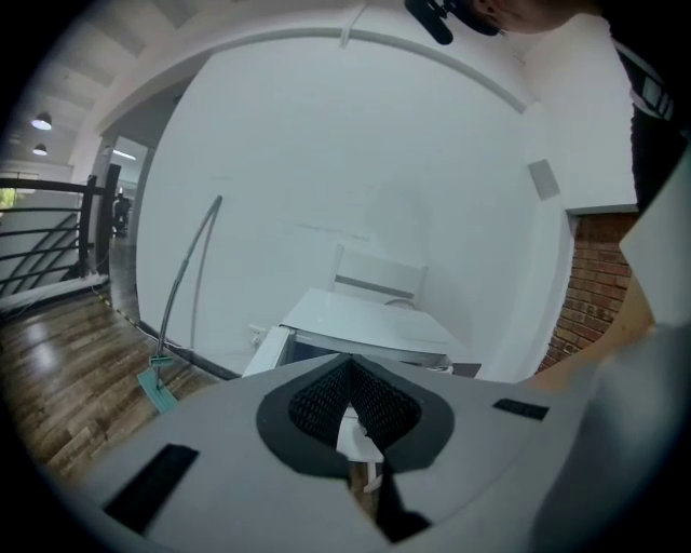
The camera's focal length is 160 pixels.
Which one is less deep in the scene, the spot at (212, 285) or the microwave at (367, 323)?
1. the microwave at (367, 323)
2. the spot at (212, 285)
1
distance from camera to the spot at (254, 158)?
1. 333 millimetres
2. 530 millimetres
2
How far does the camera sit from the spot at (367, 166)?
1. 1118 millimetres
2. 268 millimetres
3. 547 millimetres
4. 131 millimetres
3
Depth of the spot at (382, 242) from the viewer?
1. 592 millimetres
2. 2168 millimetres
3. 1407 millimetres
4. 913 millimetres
1
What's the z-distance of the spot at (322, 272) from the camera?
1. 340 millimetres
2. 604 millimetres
2
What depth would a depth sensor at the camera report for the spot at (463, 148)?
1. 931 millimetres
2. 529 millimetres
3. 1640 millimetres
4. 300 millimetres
2
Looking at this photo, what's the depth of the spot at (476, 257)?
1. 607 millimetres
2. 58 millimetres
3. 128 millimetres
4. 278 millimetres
1
